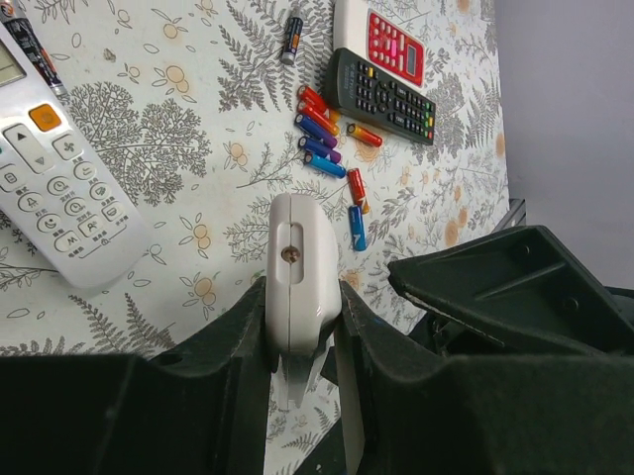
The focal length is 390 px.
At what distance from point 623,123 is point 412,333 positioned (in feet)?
1.504

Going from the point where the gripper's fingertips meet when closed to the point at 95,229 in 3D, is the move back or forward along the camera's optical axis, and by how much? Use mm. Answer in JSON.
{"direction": "forward", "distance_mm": 34}

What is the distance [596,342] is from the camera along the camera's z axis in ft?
0.512

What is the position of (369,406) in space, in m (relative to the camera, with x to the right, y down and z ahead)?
(0.009, 0.026, 0.061)

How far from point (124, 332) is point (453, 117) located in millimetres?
452

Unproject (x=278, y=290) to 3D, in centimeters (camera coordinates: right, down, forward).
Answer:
(-0.8, 1.3, 10.4)

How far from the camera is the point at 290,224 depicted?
0.359 feet

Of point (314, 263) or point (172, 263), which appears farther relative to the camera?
point (172, 263)

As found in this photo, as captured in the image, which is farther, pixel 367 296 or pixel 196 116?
pixel 367 296

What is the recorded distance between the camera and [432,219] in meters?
0.475

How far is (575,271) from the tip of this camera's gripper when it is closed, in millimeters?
115

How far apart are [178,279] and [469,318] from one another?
6.71 inches

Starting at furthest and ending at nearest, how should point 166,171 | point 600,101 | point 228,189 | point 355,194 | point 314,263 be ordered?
point 600,101, point 355,194, point 228,189, point 166,171, point 314,263

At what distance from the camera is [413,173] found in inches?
17.09

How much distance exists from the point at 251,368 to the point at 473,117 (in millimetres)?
552

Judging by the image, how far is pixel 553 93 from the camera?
0.606 metres

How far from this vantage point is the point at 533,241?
6.95 inches

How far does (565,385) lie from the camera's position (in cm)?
3.2

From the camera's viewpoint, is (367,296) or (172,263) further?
(367,296)

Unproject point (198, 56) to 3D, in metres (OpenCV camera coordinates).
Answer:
(-0.068, -0.114, 0.238)

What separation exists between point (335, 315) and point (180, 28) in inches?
8.15

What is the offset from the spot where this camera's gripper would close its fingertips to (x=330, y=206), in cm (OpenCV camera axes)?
(2.0, -4.8, 18.9)

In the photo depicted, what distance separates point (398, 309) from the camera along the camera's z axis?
43.7 centimetres

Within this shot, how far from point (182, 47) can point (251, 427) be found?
22.2cm

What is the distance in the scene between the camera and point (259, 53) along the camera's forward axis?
270 mm

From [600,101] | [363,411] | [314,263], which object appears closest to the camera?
[363,411]

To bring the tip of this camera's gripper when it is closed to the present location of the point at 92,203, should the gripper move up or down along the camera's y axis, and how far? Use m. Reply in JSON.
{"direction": "up", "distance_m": 0.036}
